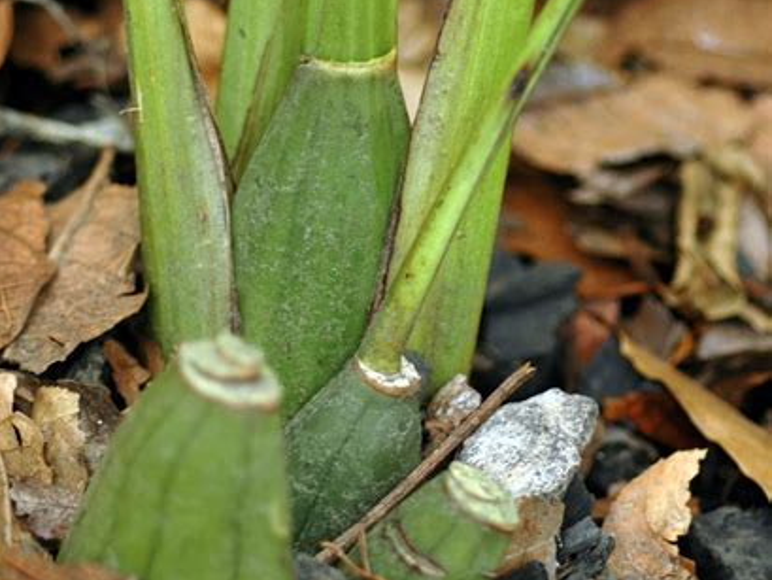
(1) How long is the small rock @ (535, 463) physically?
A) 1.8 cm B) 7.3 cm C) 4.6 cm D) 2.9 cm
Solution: D)
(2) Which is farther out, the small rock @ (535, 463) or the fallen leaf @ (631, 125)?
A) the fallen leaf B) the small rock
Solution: A)
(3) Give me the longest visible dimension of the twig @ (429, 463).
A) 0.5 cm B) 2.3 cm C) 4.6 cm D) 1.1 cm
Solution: C)
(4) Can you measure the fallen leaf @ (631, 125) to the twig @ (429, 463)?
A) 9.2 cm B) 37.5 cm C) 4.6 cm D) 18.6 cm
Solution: D)
